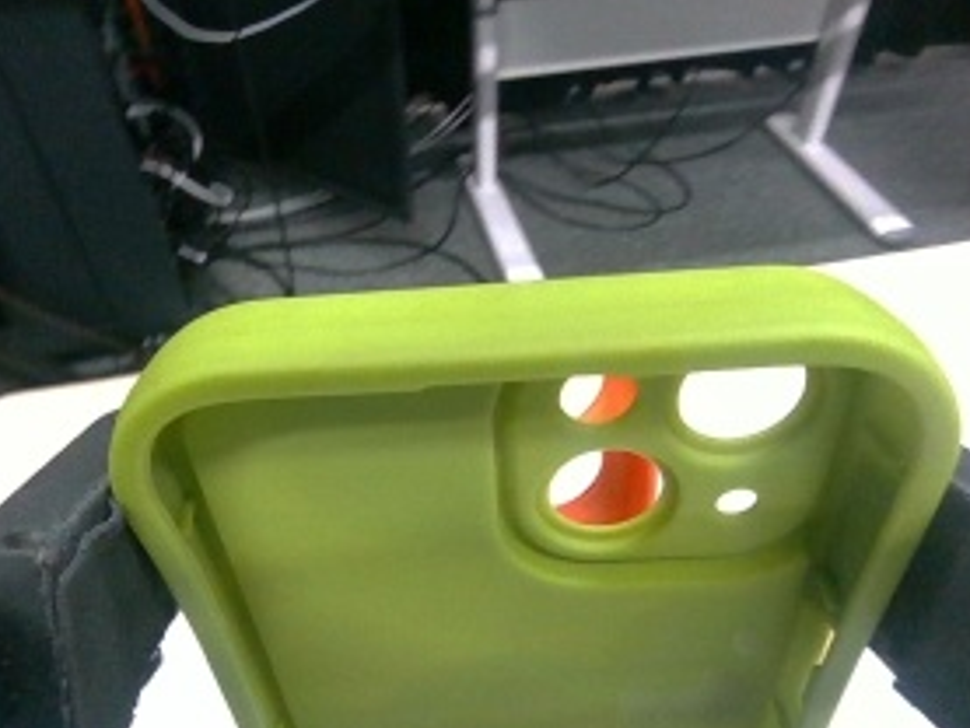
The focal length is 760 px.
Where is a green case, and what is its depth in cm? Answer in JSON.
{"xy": [492, 642], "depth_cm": 9.1}
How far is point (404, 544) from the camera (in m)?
0.082
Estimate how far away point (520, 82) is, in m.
1.894
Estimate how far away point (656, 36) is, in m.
1.541
